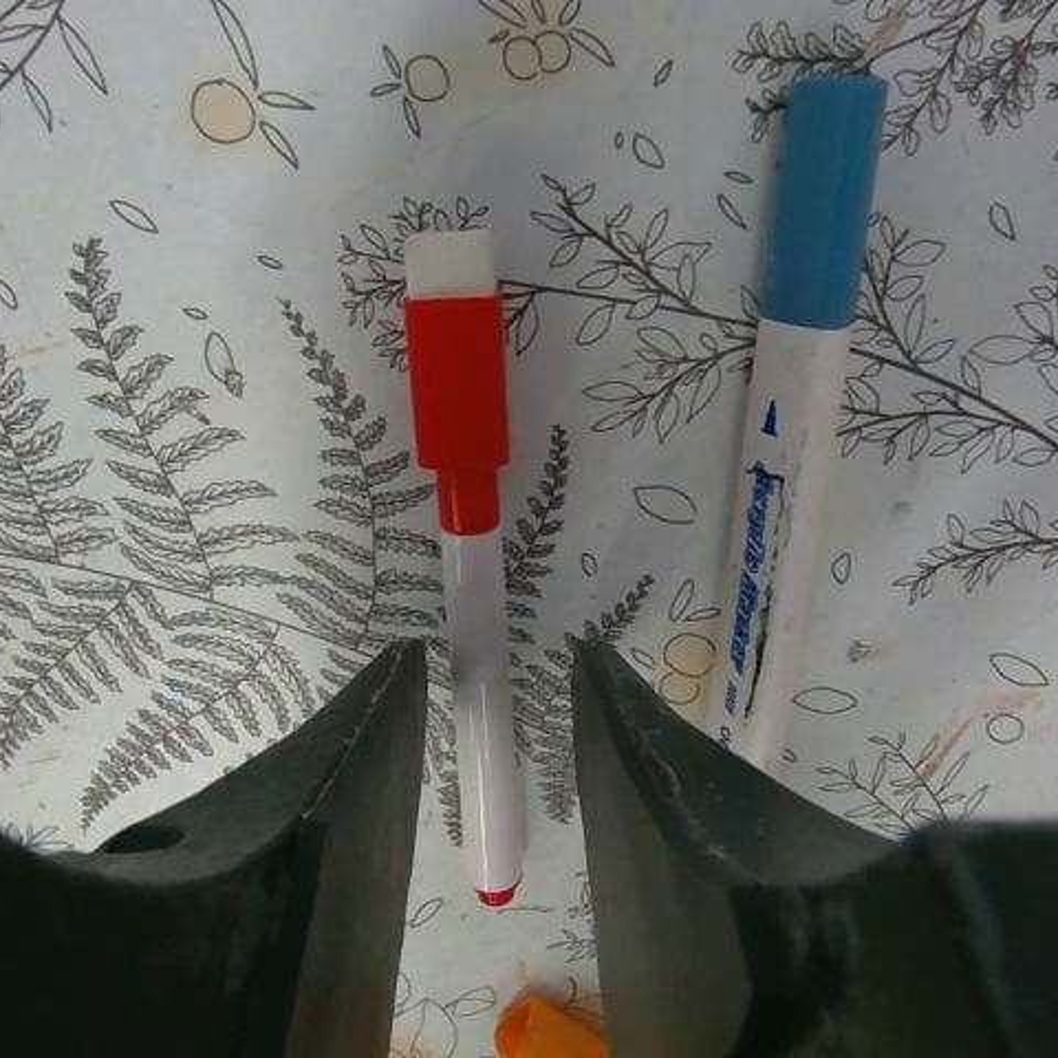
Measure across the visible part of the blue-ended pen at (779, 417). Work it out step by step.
Physical span ≈ 1.2 cm
Opposite edges: (746, 413), (836, 425)
Span in pixels = √((836 − 746)² + (425 − 413)²) = 91 px
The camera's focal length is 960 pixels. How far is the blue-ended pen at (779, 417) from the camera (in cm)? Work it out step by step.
Distance = focal length × physical span ÷ span in pixels = 960 × 1.2 ÷ 91 = 12.7 cm
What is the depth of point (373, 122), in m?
0.13
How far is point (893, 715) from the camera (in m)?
0.16
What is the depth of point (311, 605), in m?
0.15
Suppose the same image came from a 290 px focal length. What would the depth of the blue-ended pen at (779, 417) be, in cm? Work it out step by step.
Distance = focal length × physical span ÷ span in pixels = 290 × 1.2 ÷ 91 = 3.8 cm
